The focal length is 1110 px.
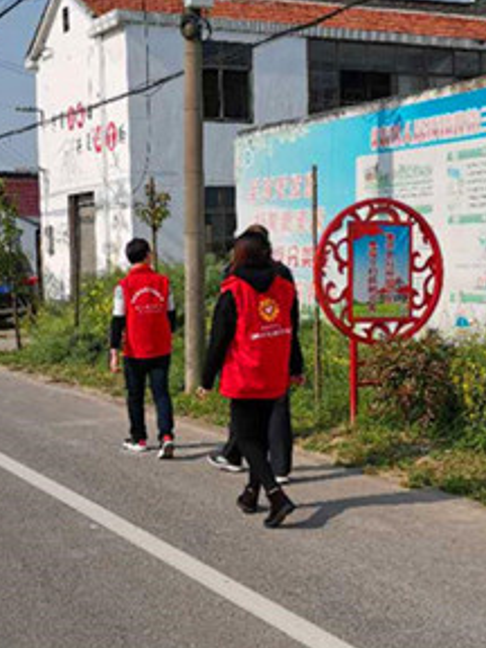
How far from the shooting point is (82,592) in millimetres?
5661

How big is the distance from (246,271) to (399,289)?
3.63m

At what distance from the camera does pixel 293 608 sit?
535cm

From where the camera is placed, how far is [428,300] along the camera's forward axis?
34.1ft

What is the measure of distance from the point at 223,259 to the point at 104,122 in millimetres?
5580

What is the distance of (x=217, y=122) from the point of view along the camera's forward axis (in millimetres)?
25513

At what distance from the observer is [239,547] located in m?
6.46

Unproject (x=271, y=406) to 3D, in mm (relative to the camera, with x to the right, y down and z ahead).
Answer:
(184, 531, 7254)

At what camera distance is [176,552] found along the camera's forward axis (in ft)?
20.8

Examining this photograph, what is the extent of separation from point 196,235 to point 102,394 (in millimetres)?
2581

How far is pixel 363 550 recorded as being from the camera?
640 cm

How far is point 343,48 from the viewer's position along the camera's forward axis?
88.1 feet

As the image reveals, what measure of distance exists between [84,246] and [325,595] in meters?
23.1

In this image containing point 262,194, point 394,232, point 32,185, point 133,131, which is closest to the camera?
point 394,232

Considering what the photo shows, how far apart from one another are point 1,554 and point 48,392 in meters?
7.91

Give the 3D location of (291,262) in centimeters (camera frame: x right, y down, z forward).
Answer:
(74, -95, 1688)

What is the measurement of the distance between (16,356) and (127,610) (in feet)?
43.4

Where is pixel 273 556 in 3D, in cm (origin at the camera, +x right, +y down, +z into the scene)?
(17, 130, 627)

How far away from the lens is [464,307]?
12661 mm

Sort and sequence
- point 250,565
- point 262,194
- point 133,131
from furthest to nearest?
point 133,131
point 262,194
point 250,565

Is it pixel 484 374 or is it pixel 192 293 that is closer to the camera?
pixel 484 374

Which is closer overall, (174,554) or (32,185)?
(174,554)

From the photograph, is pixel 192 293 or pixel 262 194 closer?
pixel 192 293
